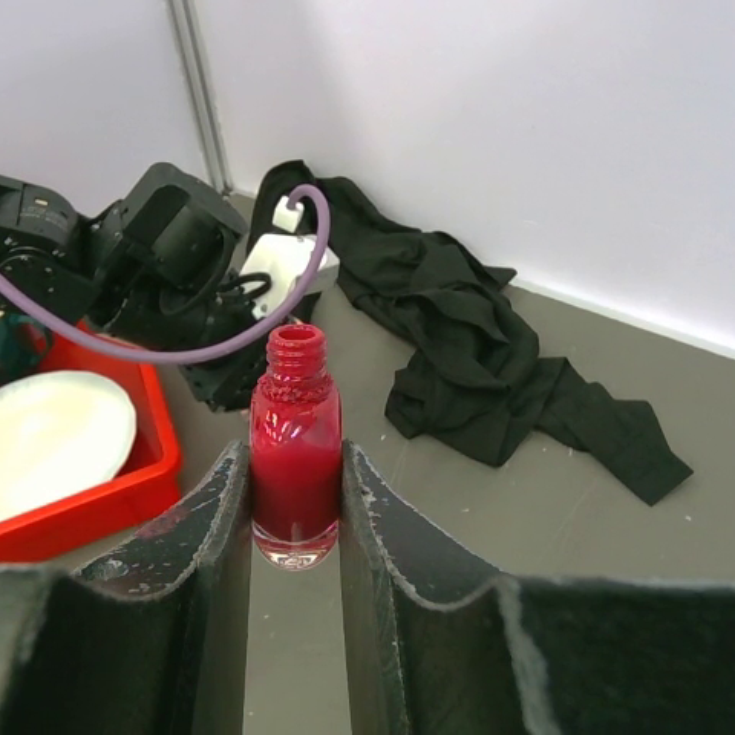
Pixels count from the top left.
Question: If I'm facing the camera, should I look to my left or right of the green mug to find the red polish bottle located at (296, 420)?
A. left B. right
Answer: A

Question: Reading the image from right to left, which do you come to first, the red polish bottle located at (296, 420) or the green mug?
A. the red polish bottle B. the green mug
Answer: A

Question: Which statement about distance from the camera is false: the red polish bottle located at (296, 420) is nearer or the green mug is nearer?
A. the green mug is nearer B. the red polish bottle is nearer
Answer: A

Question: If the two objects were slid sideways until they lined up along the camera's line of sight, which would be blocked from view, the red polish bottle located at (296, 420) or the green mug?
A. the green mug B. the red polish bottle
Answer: A

